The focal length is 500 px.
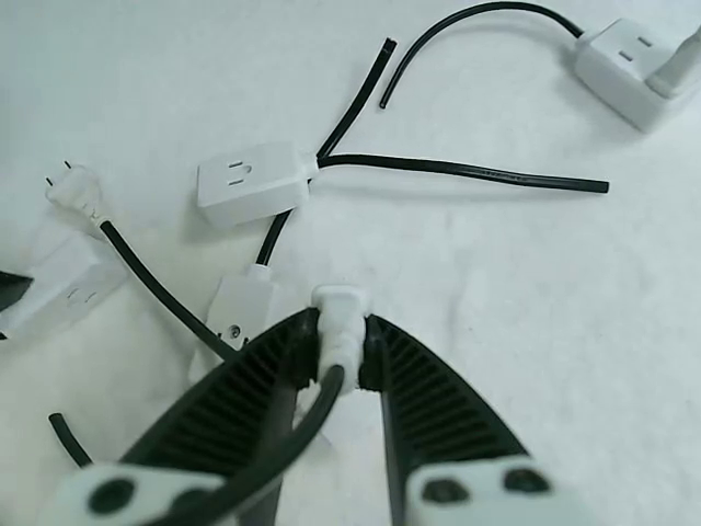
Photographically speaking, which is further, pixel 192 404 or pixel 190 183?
pixel 190 183

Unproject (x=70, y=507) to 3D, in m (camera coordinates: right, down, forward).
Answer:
(-0.037, 0.034, 0.067)

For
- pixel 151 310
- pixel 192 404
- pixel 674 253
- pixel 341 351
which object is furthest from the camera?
pixel 151 310

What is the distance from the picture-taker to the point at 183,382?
0.730 feet

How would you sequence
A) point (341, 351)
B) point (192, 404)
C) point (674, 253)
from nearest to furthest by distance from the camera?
point (192, 404), point (341, 351), point (674, 253)

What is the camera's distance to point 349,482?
0.20 metres

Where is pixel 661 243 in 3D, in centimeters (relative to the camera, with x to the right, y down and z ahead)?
(13.3, -0.5, 21.0)

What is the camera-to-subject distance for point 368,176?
24.3 centimetres

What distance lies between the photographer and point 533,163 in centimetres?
23.1

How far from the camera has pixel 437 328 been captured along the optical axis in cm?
21.3

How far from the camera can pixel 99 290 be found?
0.24m

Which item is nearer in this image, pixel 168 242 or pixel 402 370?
pixel 402 370

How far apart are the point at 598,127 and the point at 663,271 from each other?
72 mm

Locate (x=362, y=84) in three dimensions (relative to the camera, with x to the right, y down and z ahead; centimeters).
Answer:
(0.9, -9.0, 26.1)

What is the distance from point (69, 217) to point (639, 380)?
276 millimetres

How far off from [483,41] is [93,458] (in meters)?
0.27

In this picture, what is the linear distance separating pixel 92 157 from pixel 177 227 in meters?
0.07

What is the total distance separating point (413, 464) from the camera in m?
0.08

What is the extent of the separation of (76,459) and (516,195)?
0.737ft

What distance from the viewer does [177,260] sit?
0.798 ft

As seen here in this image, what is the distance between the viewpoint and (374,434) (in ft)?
0.66

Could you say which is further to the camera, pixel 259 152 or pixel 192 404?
pixel 259 152

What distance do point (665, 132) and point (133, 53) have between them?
28.7cm
